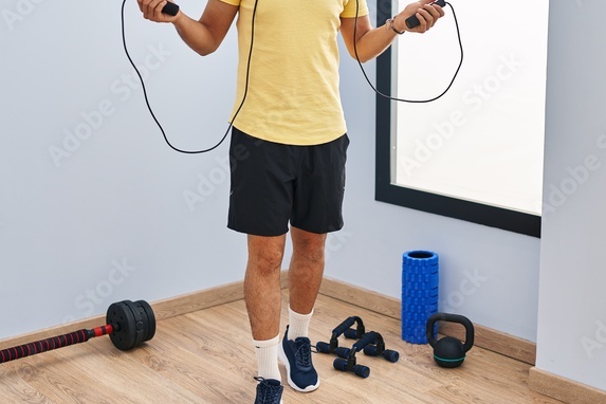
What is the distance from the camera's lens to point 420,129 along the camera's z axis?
320 centimetres

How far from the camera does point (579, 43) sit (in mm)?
2421

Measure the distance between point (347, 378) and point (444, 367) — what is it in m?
0.31

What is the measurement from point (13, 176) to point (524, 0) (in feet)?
5.52

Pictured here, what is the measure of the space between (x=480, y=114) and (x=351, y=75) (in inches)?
22.4

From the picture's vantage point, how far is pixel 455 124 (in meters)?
3.08

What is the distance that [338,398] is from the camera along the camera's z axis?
260cm

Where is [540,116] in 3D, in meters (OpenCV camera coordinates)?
(0.75, -0.27, 2.81)

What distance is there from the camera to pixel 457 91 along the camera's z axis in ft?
10.00

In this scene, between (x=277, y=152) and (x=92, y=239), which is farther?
(x=92, y=239)

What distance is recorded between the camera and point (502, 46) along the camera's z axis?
2871mm

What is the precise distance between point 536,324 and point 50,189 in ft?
5.22

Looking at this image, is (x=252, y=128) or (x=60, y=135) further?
(x=60, y=135)

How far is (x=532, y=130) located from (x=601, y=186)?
462mm

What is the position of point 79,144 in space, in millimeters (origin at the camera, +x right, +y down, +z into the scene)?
(-722, -188, 2953)

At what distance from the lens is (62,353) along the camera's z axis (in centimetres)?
295

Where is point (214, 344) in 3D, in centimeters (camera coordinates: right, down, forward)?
(-29, 47, 302)

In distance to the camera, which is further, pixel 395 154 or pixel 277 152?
pixel 395 154

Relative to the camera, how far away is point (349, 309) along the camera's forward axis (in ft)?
11.1

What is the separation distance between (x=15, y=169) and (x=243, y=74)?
905mm

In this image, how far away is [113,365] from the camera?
2851 millimetres
